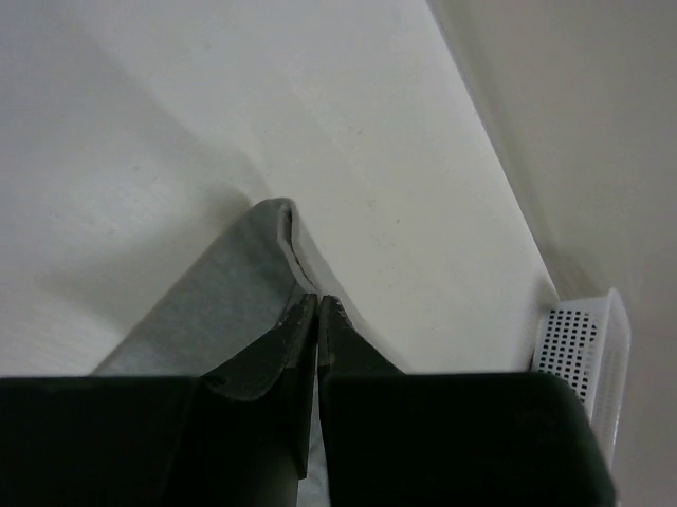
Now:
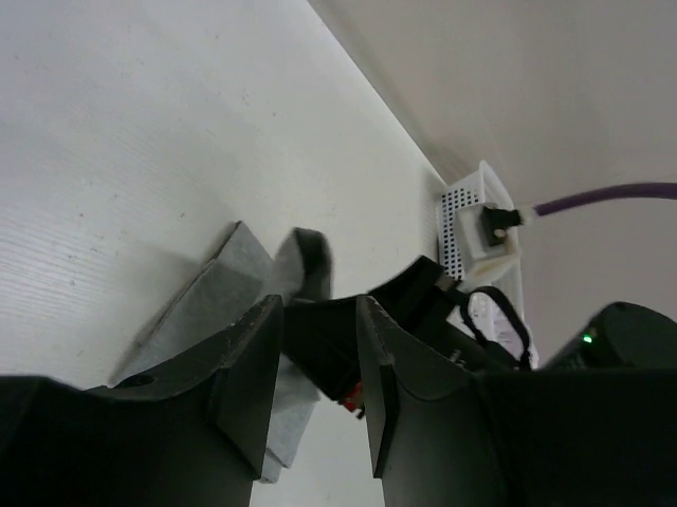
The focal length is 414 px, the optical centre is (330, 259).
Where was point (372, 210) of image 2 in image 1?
[474, 326]
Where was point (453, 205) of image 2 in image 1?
[562, 326]
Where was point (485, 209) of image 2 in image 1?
moved
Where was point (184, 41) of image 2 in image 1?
[328, 136]
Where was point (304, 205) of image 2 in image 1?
[404, 324]
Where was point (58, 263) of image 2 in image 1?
hidden
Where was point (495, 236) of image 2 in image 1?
moved
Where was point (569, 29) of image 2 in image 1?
out of view
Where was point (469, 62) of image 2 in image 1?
[637, 186]
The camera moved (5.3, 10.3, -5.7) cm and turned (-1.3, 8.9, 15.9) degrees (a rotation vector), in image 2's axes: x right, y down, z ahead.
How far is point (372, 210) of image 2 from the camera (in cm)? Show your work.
Same point in image 1: (474, 326)
Lens distortion: small
Corrected for the turn = (474, 326) rotated by (1.3, -8.9, -15.9) degrees = (416, 282)
Parallax in y = 282 − 210 = 72 px
Pixels from centre = 282 − 259 = 23 px
Depth = (focal length × move down − pixels from centre × move ahead) ÷ parallax = (414 × 10.3 − 23 × (-5.7)) ÷ 72 = (4264.2 − (-131.1)) ÷ 72 = 4395.3 ÷ 72 = 61.0 cm
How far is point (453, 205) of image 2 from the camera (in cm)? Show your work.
Same point in image 1: (562, 326)
Lens distortion: small
Corrected for the turn = (562, 326) rotated by (1.3, -8.9, -15.9) degrees = (491, 259)
Parallax in y = 259 − 205 = 54 px
Pixels from centre = 259 − 259 = 0 px
Depth = (focal length × move down − pixels from centre × move ahead) ÷ parallax = (414 × 10.3 − 0 × (-5.7)) ÷ 54 = (4264.2 − 0) ÷ 54 = 4264.2 ÷ 54 = 79.0 cm
